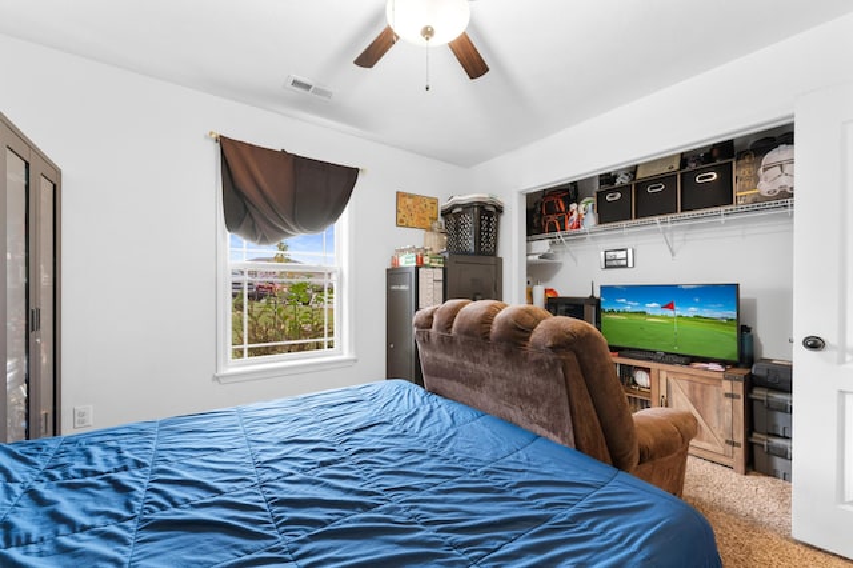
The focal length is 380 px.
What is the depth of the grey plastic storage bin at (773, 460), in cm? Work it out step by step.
Edge pixels: (753, 433), (790, 480)
Physical size: about 39.9 cm
Apparent size = sqrt((790 - 753)^2 + (480 - 433)^2) = 60 px
Depth = focal length * physical size / apparent size = 380 * 39.9 / 60 = 252.7 cm
